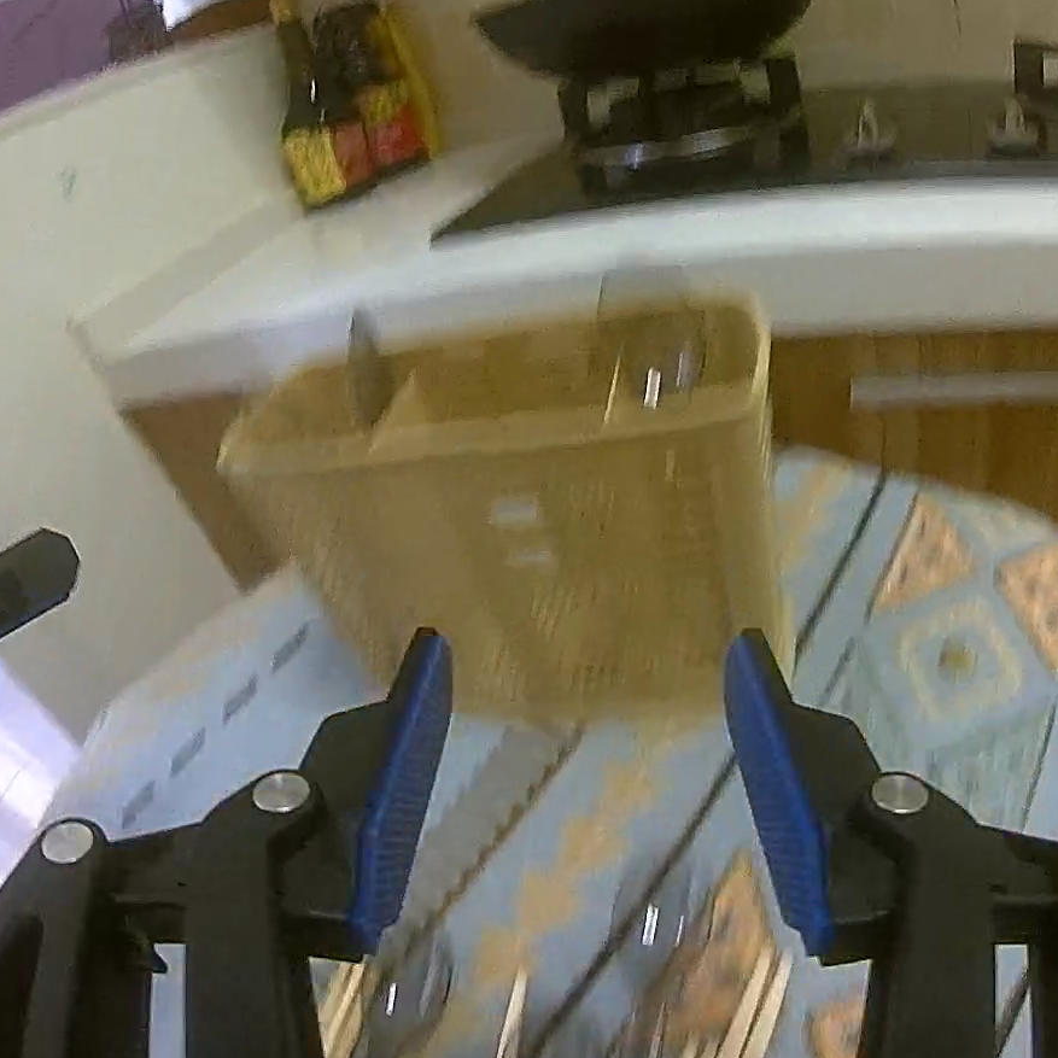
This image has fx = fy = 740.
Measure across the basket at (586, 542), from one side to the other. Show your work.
Physical size ≈ 15.5 cm
Edge pixels: (487, 333), (523, 715)
Apparent size = √((523 - 487)² + (715 - 333)²) = 384 px
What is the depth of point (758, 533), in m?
0.223
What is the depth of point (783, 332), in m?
0.388
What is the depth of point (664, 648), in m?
0.261
